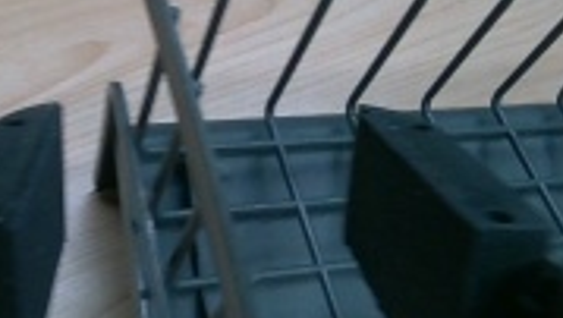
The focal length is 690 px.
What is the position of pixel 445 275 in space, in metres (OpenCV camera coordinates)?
(0.017, 0.013, 0.082)

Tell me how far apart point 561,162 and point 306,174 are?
0.325 feet

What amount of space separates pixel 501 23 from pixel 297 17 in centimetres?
10.5

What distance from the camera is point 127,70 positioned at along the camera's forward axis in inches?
10.20

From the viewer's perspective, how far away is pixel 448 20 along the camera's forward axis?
0.338 meters

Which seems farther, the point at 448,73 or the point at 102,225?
the point at 448,73

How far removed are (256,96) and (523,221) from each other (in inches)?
7.92

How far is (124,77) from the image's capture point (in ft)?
0.842

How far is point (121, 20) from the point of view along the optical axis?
0.272 m

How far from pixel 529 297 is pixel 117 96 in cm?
13.7

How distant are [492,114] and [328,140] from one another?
7.3 centimetres

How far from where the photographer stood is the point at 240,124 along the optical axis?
21.7 centimetres

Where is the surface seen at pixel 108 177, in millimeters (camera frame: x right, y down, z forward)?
(-57, 6, 218)

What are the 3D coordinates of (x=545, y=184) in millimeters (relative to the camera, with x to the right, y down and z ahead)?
(87, 8, 253)

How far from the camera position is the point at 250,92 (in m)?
0.274

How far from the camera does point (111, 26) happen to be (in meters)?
0.268

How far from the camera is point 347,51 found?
304 millimetres

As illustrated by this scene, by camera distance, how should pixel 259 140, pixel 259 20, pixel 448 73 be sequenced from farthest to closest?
pixel 259 20, pixel 448 73, pixel 259 140

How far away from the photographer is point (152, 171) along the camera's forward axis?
0.192 m

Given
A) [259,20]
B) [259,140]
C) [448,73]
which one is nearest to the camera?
[259,140]

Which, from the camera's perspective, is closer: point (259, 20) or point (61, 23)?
point (61, 23)
